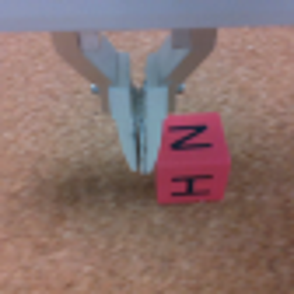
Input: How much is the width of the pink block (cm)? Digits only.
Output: 3.2
